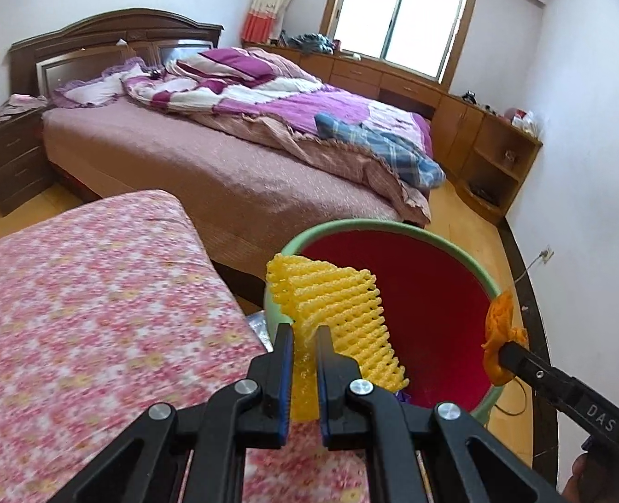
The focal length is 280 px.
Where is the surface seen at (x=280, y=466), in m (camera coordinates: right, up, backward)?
(-0.017, -0.126, -0.130)

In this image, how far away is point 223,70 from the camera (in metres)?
1.29

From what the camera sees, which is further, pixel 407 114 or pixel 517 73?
pixel 517 73

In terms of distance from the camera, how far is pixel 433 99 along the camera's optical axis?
228.8cm

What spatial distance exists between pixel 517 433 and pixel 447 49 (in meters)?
3.41

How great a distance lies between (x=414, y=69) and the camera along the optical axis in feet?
8.55

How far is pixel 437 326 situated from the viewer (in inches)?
13.11

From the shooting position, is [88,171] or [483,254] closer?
[88,171]

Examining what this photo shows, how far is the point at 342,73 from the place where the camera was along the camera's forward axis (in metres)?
2.49

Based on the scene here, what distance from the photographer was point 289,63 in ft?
4.97

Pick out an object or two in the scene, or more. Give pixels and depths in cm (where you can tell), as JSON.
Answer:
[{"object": "yellow foam net", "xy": [339, 315]}, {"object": "large bed", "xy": [239, 144], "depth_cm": 76.2}, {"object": "pink floral bedspread", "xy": [81, 324], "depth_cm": 16.6}, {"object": "orange bag", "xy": [500, 338], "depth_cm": 15.1}]

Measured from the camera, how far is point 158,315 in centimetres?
19.5

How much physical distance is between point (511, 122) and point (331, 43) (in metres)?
2.08

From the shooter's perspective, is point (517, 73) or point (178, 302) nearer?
point (178, 302)

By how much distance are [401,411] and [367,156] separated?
63.3cm

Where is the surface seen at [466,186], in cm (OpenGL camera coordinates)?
(137.5, 58.0, -217.0)

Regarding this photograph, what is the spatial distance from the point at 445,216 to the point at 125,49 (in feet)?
8.71

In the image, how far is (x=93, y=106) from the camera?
102.1cm
